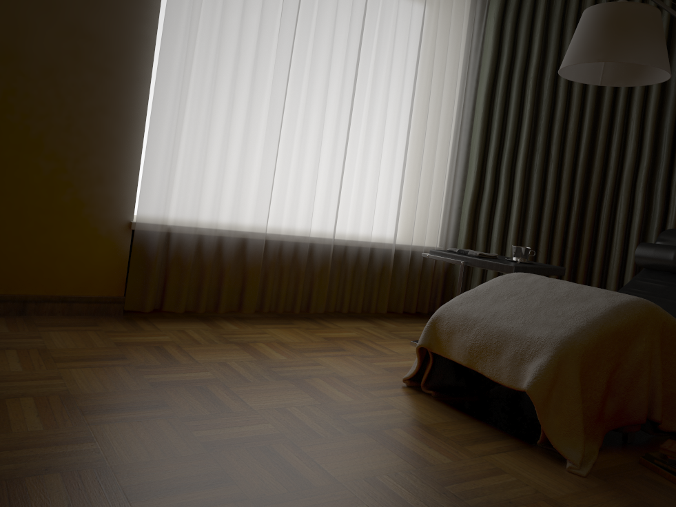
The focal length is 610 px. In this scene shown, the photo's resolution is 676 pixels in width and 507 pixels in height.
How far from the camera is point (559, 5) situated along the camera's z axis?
384cm

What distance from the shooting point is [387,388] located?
2.49m

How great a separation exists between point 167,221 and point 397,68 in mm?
1707

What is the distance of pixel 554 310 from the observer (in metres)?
2.19

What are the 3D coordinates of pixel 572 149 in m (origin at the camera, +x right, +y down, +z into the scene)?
(1.53, -0.67, 3.91)

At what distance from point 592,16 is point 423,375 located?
1667mm

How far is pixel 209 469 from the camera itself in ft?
5.29

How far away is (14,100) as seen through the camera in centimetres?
269

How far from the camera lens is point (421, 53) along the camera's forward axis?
3.80 meters

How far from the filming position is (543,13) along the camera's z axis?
12.6 feet

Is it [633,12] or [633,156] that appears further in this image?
[633,156]

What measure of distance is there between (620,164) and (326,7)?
2.17 m

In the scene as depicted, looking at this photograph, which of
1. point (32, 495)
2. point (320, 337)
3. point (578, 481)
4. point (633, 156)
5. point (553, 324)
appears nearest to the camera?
point (32, 495)

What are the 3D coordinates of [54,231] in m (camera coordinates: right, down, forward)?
(-1.34, -0.11, 2.87)

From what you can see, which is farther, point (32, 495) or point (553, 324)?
point (553, 324)

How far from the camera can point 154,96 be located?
294 centimetres

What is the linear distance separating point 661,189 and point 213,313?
2.86 metres

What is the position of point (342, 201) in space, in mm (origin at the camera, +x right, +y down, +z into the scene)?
(29, -313, 3644)

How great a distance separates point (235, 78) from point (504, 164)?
1.88 m

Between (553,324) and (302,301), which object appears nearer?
(553,324)

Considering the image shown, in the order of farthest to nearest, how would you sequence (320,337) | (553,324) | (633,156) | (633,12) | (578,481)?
1. (633,156)
2. (320,337)
3. (633,12)
4. (553,324)
5. (578,481)

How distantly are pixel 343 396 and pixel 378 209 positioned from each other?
1708mm

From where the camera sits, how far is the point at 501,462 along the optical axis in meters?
1.90
